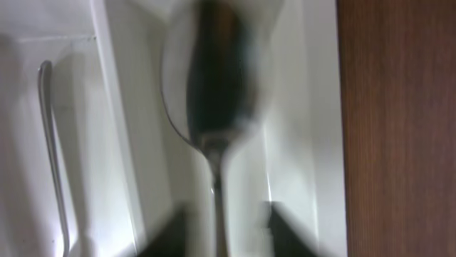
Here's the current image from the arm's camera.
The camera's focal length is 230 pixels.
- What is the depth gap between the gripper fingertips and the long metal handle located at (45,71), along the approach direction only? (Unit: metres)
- 0.073 m
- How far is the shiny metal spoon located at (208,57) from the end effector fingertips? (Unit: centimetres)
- 6.1 cm
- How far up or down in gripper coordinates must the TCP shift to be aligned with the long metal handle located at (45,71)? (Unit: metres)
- 0.043 m up
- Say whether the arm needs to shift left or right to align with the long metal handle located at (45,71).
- left
